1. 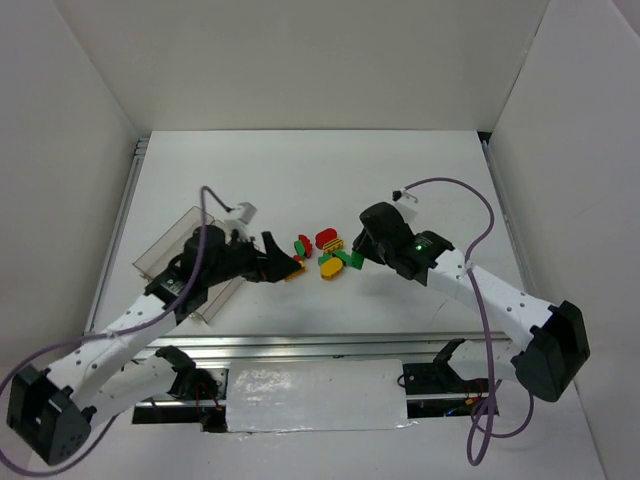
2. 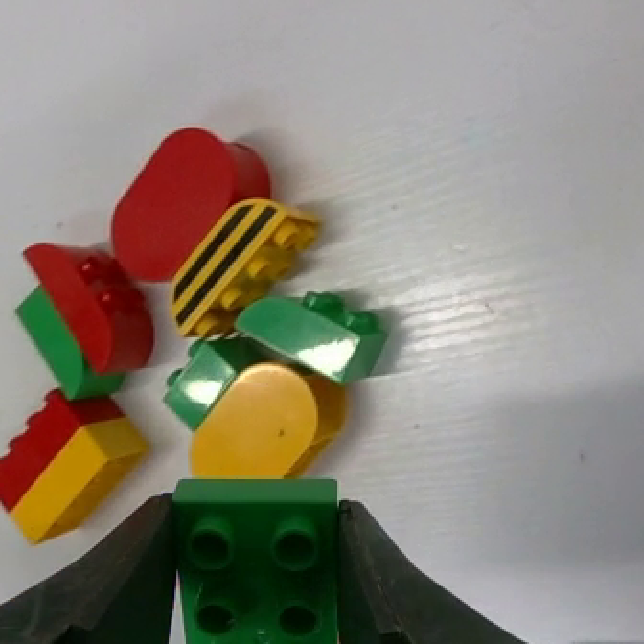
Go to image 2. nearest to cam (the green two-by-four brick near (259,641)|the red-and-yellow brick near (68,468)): the green two-by-four brick
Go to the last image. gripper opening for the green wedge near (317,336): 1.1 in
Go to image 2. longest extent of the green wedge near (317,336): 1.9 in
